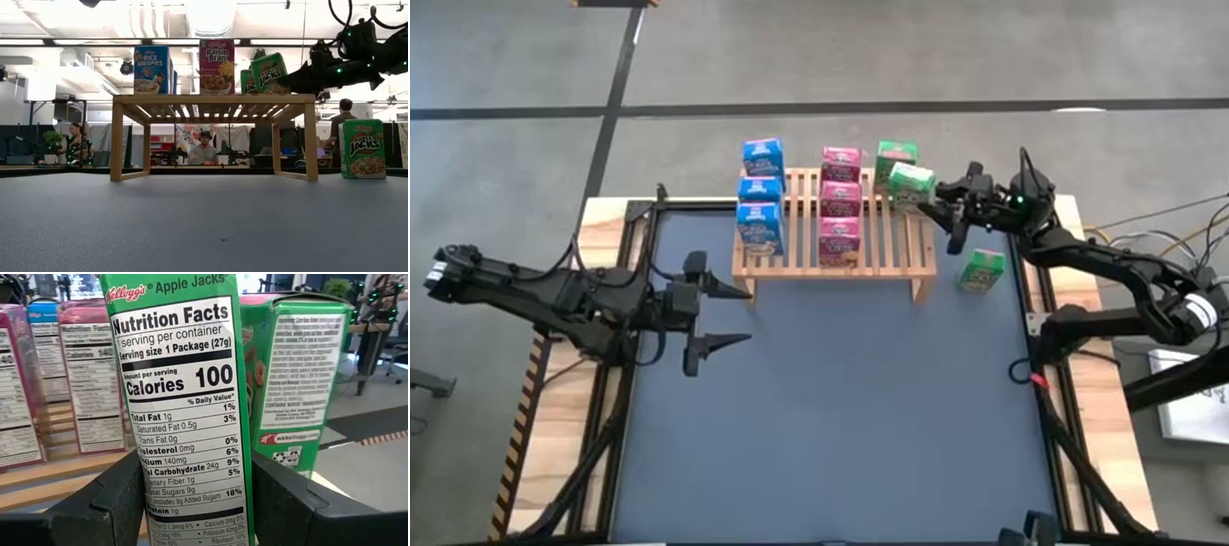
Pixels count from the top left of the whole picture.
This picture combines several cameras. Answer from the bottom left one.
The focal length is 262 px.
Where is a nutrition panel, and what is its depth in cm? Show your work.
Location: (175, 394)
Edge pixels: (136, 439), (240, 428)
Size in pixels = √((240 − 136)² + (439 − 428)²) = 105 px
Real size ≈ 3.3 cm
Distance = focal length × real size ÷ size in pixels = 262 × 3.3 ÷ 105 = 8.2 cm
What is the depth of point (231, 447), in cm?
8.1
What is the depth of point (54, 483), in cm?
20.3
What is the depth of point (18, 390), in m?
0.190
